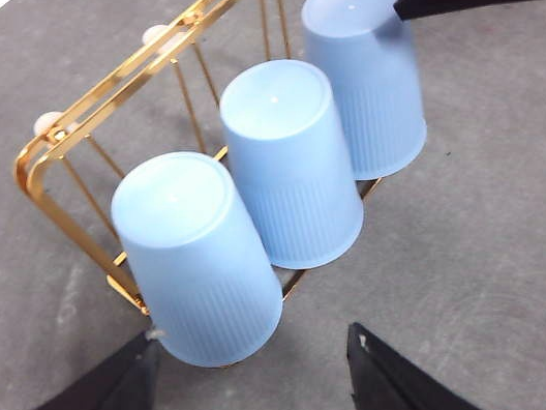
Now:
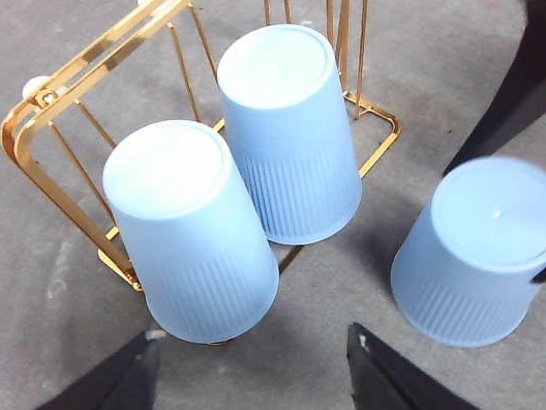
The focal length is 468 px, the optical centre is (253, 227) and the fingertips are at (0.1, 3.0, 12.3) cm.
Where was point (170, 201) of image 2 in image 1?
[176, 228]
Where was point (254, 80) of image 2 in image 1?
[255, 113]
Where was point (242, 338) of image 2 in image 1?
[248, 361]
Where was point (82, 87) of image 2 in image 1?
[92, 123]
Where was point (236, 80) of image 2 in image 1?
[238, 113]
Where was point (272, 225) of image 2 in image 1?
[275, 250]
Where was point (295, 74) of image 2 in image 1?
[293, 107]
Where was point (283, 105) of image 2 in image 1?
[283, 136]
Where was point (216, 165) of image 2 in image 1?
[220, 194]
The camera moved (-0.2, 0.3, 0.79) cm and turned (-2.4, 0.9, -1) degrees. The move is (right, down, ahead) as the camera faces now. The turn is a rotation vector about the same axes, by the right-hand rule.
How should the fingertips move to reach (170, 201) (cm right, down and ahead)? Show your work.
In image 1: (176, 228)
Lens distortion: small
With the camera's turn undone = (176, 228) rotated by (2.4, -0.9, 1) degrees = (169, 207)
Shift in y = 207 - 201 = 6 px, too small to triangulate
Depth by eye: about 19.5 cm
Right of the camera = (x - centre x) * depth / focal length = (170 - 253) * 19.5 / 468 = -3.5 cm
Down from the camera = (y - centre y) * depth / focal length = (201 - 227) * 19.5 / 468 = -1.1 cm
Offset = (right, down, depth) - fingertips = (-3.5, -1.1, 19.5) - (0.1, 3.0, 12.3) = (-3.6, -4.1, 7.2) cm
Is that point where the fingertips would close? no
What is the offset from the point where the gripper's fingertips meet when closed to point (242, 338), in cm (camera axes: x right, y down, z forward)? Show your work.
In image 1: (248, 361)
Lens distortion: small
With the camera's turn undone = (248, 361) rotated by (2.4, -0.9, 1) degrees = (239, 340)
Shift in x = 239 - 242 = -3 px, too small to triangulate
Depth by eye: about 31.6 cm
Right of the camera = (x - centre x) * depth / focal length = (242 - 253) * 31.6 / 468 = -0.7 cm
Down from the camera = (y - centre y) * depth / focal length = (338 - 227) * 31.6 / 468 = 7.5 cm
Offset = (right, down, depth) - fingertips = (-0.7, 7.5, 31.6) - (0.1, 3.0, 12.3) = (-0.8, 4.5, 19.3) cm
Is that point where the fingertips would close? no
